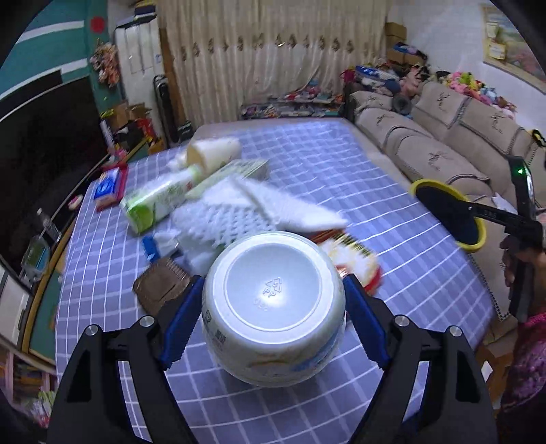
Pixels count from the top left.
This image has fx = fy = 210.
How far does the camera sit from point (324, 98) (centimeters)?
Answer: Depth: 224.3 cm.
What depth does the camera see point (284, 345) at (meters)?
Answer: Maybe 0.076 m.
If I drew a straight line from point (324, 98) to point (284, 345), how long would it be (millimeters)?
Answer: ~2795 mm
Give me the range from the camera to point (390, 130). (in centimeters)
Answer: It's roughly 138.8 cm from the lens.
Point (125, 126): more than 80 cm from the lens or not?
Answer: yes
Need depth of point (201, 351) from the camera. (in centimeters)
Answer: Depth: 16.4 cm.
